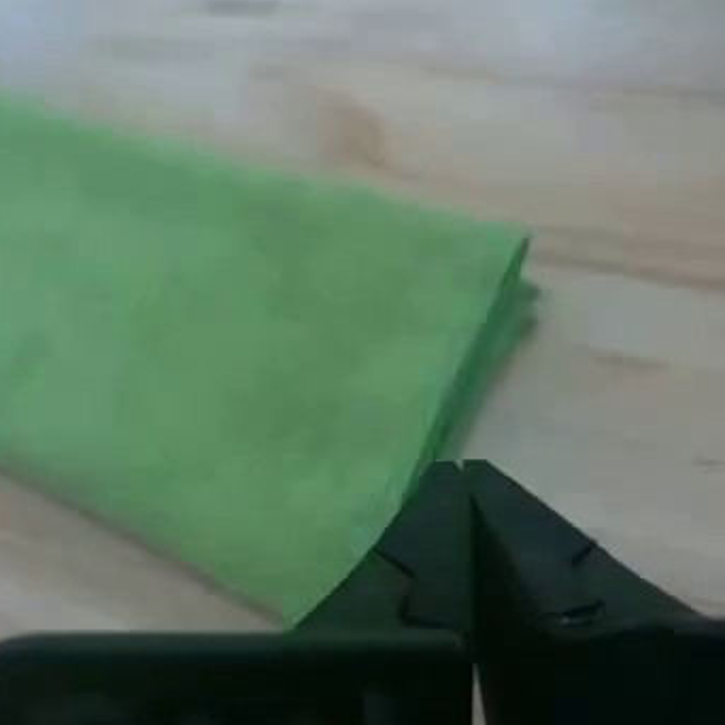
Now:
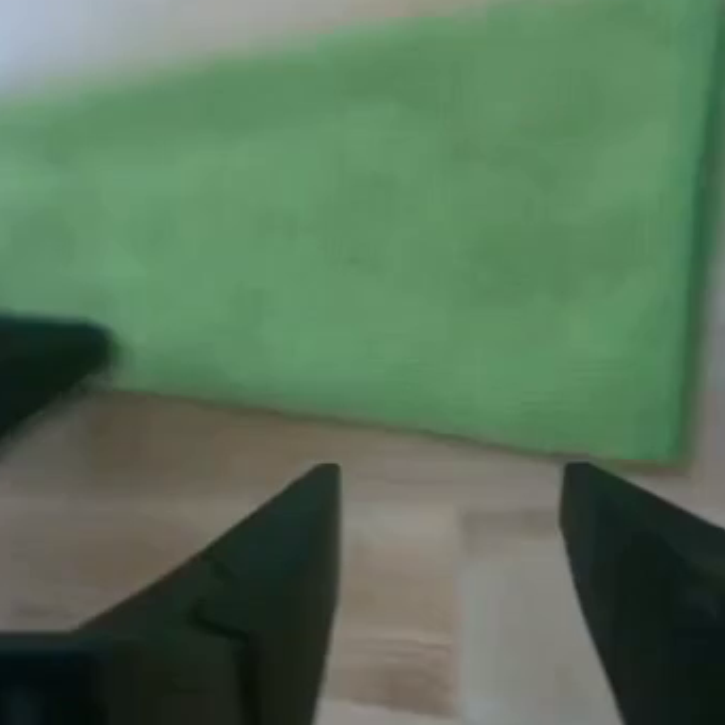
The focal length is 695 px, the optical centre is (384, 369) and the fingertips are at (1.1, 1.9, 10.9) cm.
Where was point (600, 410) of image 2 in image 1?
[303, 570]
